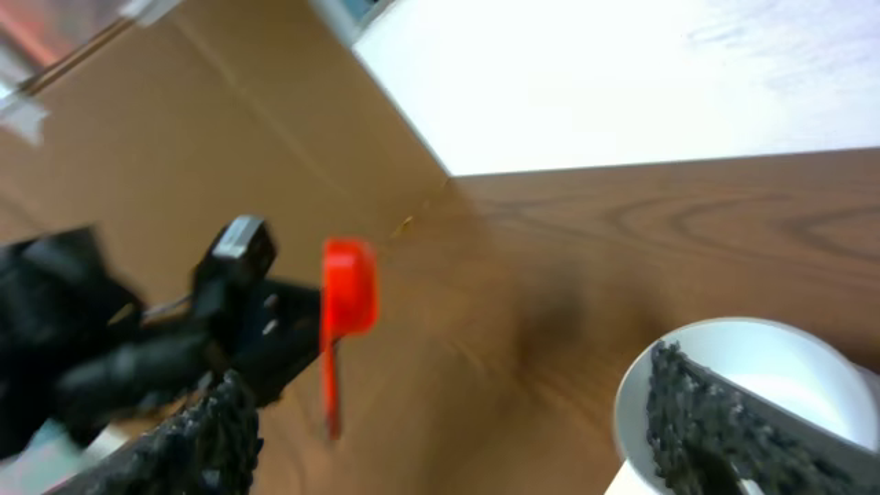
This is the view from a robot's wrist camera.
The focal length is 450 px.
Which direction and how far sideways to align the fingertips with the red plastic scoop at (349, 301)?
left by 53 mm

Given the gripper's current pointing direction, how far ahead of the fingertips is the red plastic scoop at (349, 301)?
159 mm

